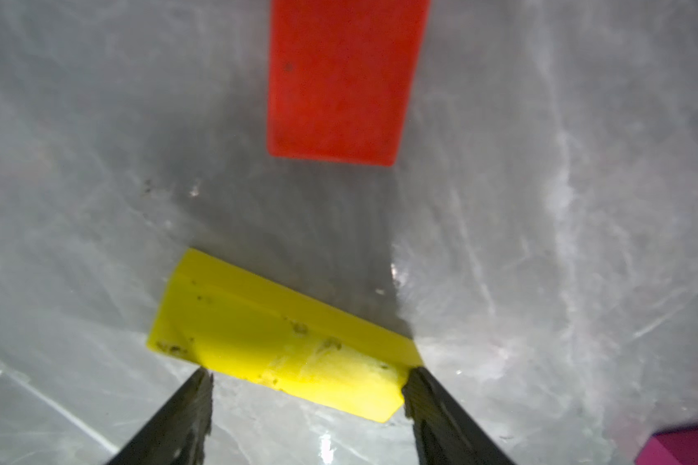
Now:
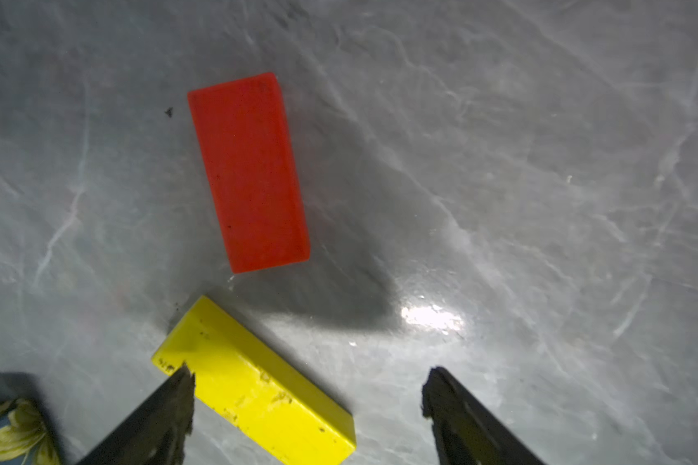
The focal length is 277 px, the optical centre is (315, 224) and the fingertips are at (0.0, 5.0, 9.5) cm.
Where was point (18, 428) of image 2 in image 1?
out of view
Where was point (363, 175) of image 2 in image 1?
[493, 65]
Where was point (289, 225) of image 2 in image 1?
[386, 100]
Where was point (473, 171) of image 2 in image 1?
[625, 112]
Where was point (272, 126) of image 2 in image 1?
out of view
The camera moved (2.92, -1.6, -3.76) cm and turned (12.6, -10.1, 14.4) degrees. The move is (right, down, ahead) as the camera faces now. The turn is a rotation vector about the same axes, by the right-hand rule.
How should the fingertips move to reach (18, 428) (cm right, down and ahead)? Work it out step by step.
Same point in image 1: out of view, so can't triangulate
Depth ≈ 12.1 cm
Right of the camera ≈ -13.0 cm
Down from the camera ≈ 8.4 cm
From the fingertips = (right, down, depth) - fingertips = (-13.0, 8.4, 12.1) - (0.0, 5.0, 9.5) = (-13.0, 3.4, 2.6) cm
Between the fingers? no
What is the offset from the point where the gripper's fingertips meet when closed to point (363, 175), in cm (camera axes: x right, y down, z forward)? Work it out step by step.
Same point in image 1: (493, 65)
Lens distortion: small
Without the rotation = (493, 65) rotated by (-12.6, 10.1, -14.4) degrees = (503, 81)
Disparity in x = 503 - 363 = 140 px
Pixels from centre = 503 - 315 = 188 px
Depth = (focal length · move right - pixels from centre · move ahead) / disparity = (277 · 2.92 - 188 · (-3.76)) / 140 = (808.84 - (-706.88)) / 140 = 1515.72 / 140 = 10.8 cm
Right of the camera = (x - centre x) · depth / focal length = (363 - 315) · 10.8 / 277 = 1.9 cm
Down from the camera = (y - centre y) · depth / focal length = (175 - 224) · 10.8 / 277 = -1.9 cm
From the fingertips = (right, down, depth) - fingertips = (1.9, -1.9, 10.8) - (0.0, 5.0, 9.5) = (1.9, -6.9, 1.3) cm
Between the fingers? no
